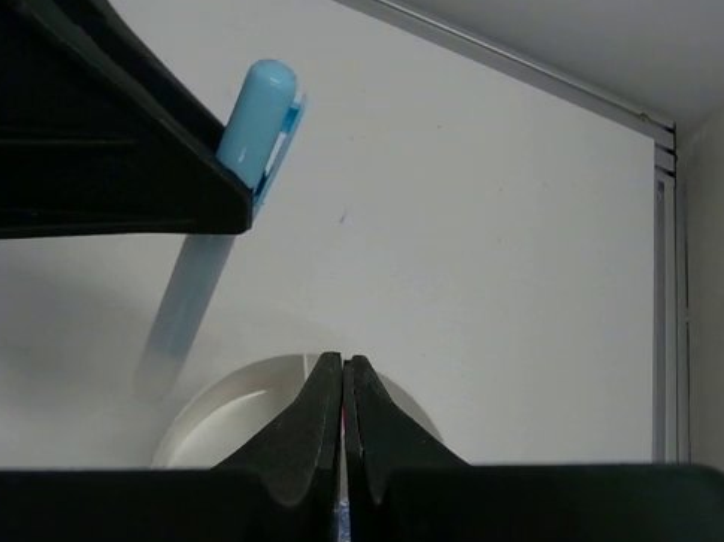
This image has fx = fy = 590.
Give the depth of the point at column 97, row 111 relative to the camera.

approx. 14.7 cm

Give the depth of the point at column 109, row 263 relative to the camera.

approx. 37.5 cm

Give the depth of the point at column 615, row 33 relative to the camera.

approx. 57.2 cm

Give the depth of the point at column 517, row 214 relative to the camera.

approx. 49.4 cm

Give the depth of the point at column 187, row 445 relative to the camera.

approx. 32.8 cm

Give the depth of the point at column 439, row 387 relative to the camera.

approx. 40.9 cm

